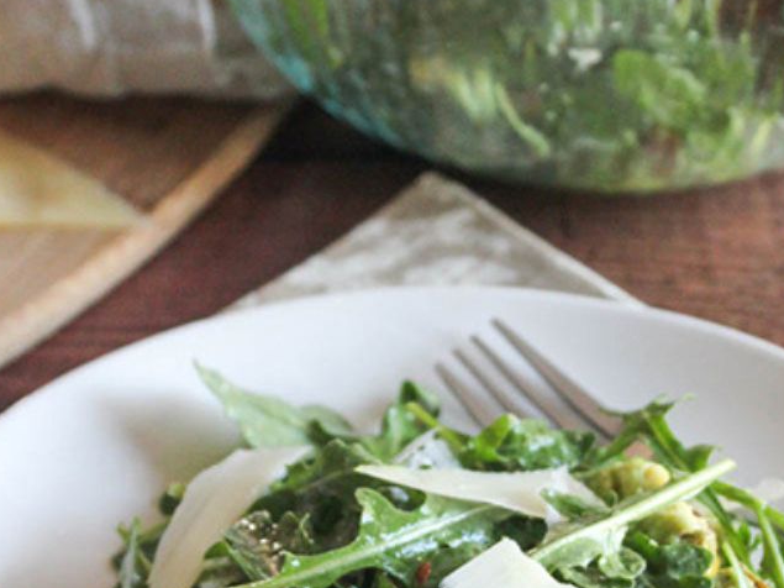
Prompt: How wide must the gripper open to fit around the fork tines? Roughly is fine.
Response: 2 cm

